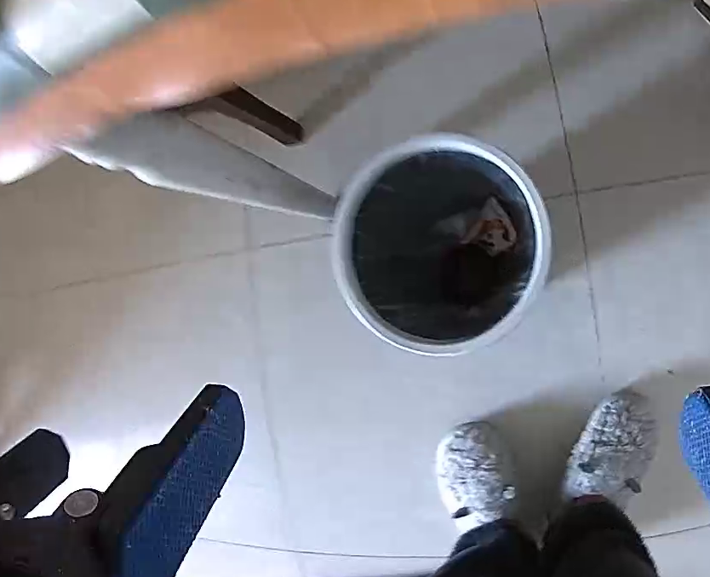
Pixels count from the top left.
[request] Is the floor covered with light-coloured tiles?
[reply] Yes, it is.
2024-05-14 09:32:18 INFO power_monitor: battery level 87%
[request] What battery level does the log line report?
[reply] The log line reports a battery level of 87%.
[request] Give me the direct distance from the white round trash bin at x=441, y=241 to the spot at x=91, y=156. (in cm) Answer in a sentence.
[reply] My estimate is 54.2 cm.
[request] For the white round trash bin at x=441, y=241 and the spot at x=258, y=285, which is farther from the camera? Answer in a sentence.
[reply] I think the spot at x=258, y=285.
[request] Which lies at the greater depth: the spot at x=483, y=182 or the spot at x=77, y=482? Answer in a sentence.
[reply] The spot at x=77, y=482 is farther.
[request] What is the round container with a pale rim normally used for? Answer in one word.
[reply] Trash
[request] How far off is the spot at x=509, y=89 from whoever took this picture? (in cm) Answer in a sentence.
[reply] I'd estimate 81.7 cm.
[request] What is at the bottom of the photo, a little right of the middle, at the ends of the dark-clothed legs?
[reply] It is a pair of fuzzy grey slippers.
